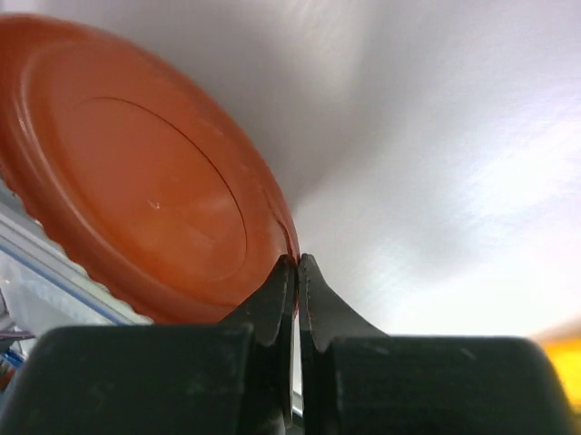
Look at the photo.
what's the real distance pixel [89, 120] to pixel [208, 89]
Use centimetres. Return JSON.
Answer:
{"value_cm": 6.2}
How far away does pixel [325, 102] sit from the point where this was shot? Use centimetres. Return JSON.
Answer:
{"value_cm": 13.9}
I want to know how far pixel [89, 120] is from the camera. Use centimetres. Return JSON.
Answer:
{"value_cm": 16.7}
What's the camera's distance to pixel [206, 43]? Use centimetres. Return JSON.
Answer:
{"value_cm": 14.2}
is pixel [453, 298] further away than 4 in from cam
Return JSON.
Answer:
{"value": true}
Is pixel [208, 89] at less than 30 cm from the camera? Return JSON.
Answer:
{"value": true}
